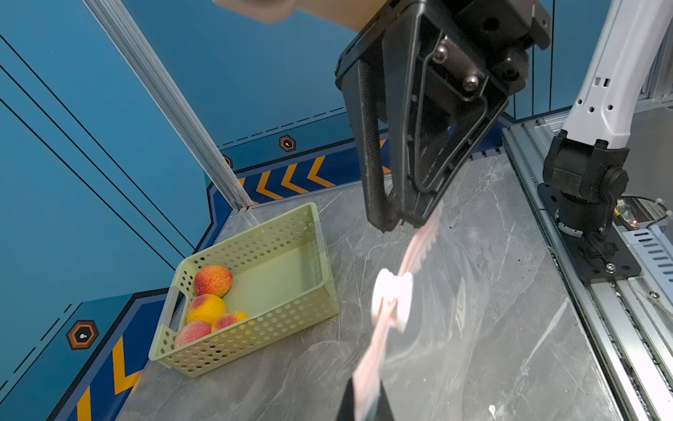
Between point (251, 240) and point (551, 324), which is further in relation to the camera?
point (251, 240)

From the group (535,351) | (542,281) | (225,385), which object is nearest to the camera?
(535,351)

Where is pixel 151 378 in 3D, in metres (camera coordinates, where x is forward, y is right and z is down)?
(0.588, -0.318, 0.275)

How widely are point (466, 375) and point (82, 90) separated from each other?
0.793 meters

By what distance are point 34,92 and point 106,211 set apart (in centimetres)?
20.7

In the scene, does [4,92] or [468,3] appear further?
[4,92]

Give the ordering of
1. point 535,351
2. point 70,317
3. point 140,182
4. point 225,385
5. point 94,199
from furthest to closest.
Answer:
point 140,182, point 94,199, point 70,317, point 225,385, point 535,351

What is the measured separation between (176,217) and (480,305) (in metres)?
0.678

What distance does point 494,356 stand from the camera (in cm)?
38.4

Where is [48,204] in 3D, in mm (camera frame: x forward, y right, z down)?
(563, -459, -9)

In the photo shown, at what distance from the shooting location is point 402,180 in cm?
13.0

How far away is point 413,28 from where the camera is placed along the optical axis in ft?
0.413

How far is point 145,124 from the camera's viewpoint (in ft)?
2.474

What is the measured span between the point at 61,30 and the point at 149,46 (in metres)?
0.150

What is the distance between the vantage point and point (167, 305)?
58.4cm

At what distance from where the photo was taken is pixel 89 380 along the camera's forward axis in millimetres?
563

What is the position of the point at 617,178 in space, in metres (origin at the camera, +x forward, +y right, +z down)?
(0.357, 0.347, -0.037)

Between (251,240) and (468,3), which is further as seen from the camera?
(251,240)

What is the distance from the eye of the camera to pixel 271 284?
2.086 ft

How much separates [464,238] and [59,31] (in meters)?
0.801

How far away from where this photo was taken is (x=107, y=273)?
62.4cm

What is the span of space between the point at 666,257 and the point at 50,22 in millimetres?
1031

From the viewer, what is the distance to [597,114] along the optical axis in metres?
0.344
